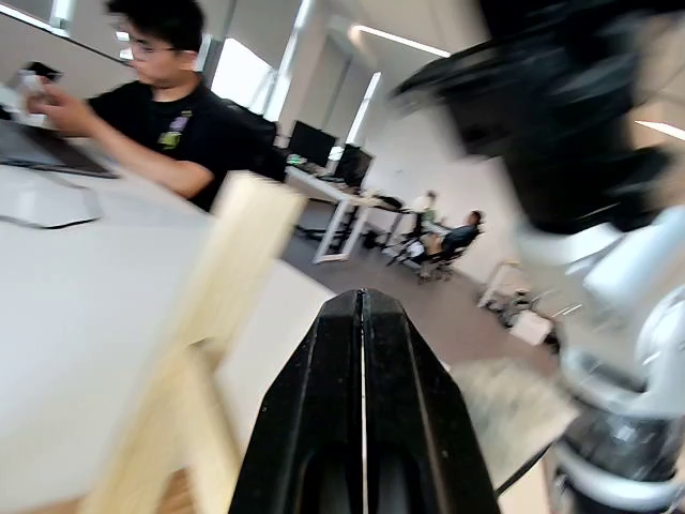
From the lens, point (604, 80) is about 0.134 m away.
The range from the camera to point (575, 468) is 0.209 m.
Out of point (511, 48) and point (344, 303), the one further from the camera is point (511, 48).
